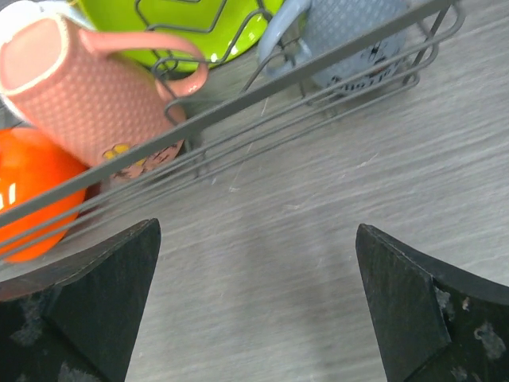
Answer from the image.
### how far forward along the tool axis is the glossy orange bowl at pixel (3, 166) relative to the finger tips
A. 11.6 cm
B. 8.2 cm
C. 5.8 cm
B. 8.2 cm

### Closer to the jaws, the lime-green plate at pixel (113, 16) or is it the mug at pixel (85, 95)?
A. the mug
B. the lime-green plate
A. the mug

### From the wrist camera, does the glossy orange bowl at pixel (3, 166) show up left or right of the gripper?
A. left
B. right
A. left

